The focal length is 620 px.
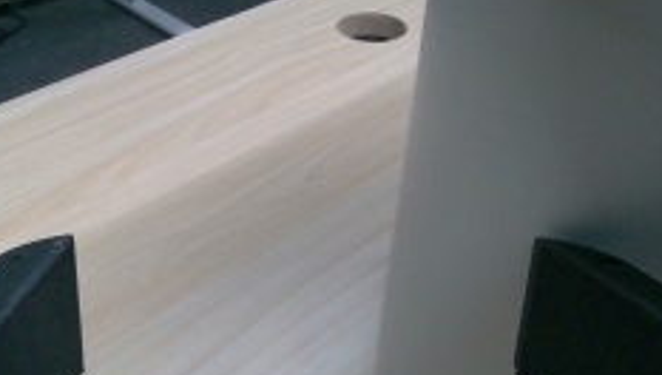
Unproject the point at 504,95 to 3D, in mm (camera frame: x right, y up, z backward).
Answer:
(26, 14, -99)

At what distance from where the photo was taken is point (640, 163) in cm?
8.9

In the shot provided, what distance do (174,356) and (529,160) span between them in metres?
0.172

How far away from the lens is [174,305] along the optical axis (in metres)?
0.247

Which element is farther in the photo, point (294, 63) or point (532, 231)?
point (294, 63)

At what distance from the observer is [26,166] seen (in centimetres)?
31.4

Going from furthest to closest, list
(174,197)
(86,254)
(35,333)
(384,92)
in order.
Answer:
(384,92)
(174,197)
(86,254)
(35,333)

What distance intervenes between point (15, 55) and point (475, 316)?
2005 mm

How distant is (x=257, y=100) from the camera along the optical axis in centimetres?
37.6

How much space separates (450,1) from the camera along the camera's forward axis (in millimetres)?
105

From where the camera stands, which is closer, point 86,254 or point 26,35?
point 86,254

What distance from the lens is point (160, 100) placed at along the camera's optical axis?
0.372m

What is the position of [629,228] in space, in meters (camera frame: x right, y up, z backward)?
(0.041, -0.006, -0.093)

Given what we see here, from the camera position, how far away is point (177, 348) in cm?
23.2

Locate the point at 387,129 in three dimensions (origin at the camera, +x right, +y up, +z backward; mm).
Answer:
(30, 32, -359)

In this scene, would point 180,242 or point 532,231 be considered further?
point 180,242

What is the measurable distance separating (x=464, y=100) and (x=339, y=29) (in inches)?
14.36

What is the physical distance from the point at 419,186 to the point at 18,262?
0.085 metres

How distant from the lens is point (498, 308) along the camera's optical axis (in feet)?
0.392

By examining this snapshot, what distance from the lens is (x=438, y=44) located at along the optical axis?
0.375ft

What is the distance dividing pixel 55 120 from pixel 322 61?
0.175m

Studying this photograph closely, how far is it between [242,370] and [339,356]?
0.123 feet

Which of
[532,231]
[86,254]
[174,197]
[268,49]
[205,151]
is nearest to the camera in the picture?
[532,231]
